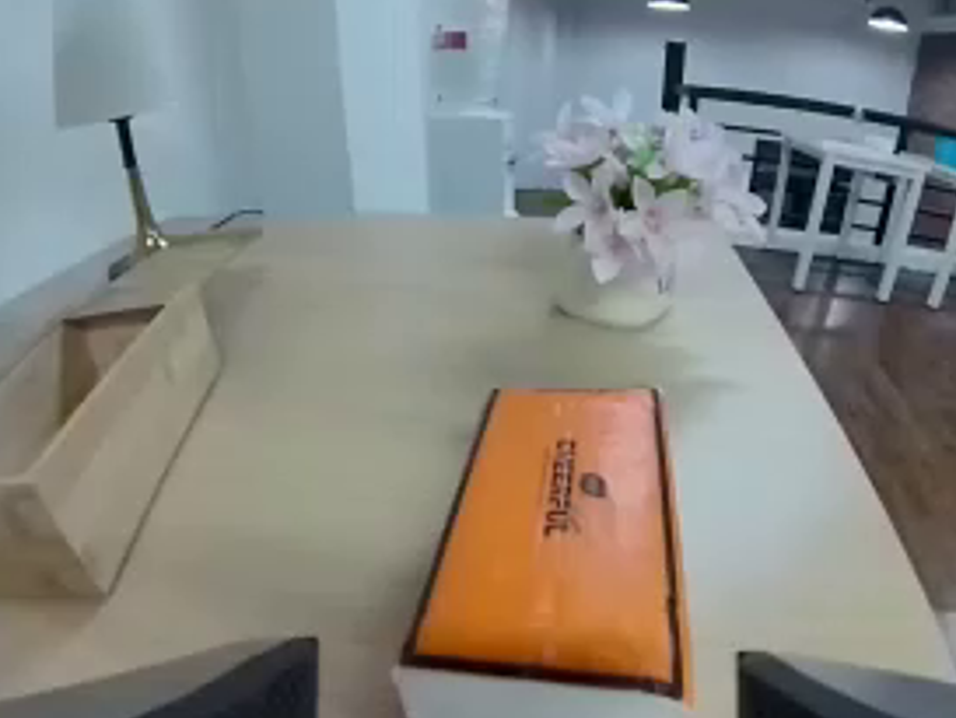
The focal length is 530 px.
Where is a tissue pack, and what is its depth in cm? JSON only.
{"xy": [551, 569], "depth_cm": 16.3}
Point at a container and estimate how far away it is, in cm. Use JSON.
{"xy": [57, 443], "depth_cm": 19.2}
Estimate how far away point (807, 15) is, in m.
3.938
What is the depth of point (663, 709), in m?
0.131
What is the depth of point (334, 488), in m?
0.289
